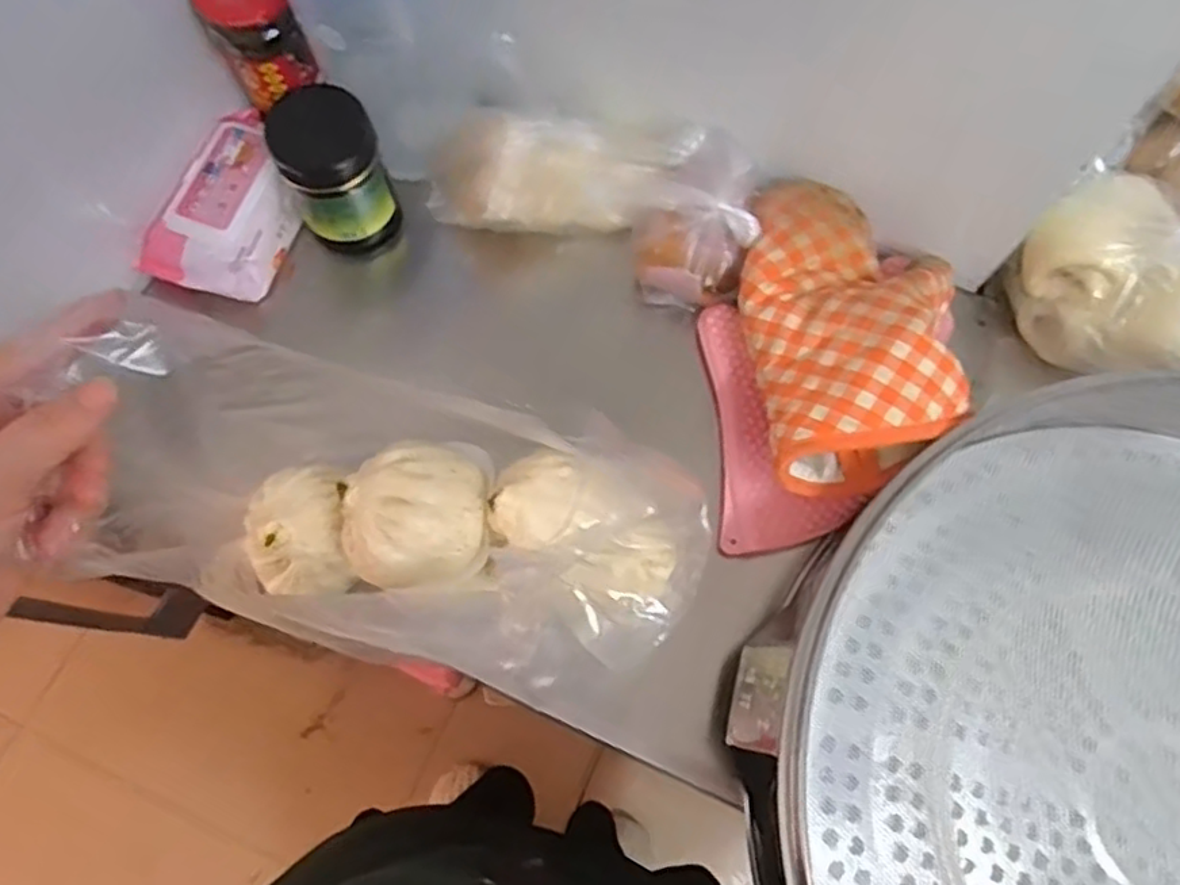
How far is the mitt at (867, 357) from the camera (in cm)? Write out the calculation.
Endpoints: (825, 184), (825, 496)
Physical size ≈ 20.4 cm
Apparent size = 496 − 184 = 312 px
Focal length ≈ 790 px
Distance from the camera = focal length × physical size / apparent size = 790 × 20.4 / 312 = 51.7 cm
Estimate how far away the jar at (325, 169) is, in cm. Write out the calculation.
Endpoints: (297, 87), (373, 251)
Physical size ≈ 13.4 cm
Apparent size = √((373 − 297)² + (251 − 87)²) = 181 px
Distance from the camera = focal length × physical size / apparent size = 790 × 13.4 / 181 = 58.5 cm
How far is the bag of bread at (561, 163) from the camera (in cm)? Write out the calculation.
Endpoints: (431, 162), (665, 192)
Physical size ≈ 17.3 cm
Apparent size = √((665 − 431)² + (192 − 162)²) = 236 px
Distance from the camera = focal length × physical size / apparent size = 790 × 17.3 / 236 = 57.9 cm
